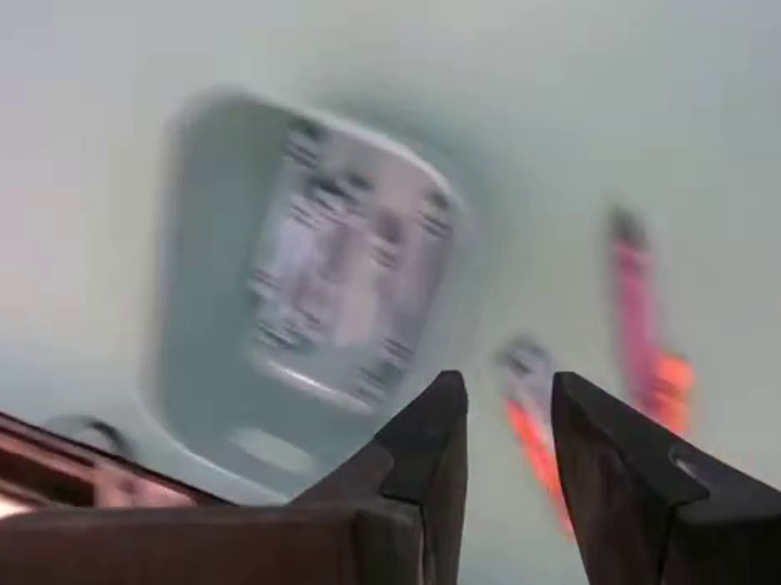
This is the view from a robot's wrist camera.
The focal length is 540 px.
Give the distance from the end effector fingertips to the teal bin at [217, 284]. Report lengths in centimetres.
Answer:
22.0 centimetres
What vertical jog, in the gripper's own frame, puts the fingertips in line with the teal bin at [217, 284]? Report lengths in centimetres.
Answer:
down by 3.1 centimetres
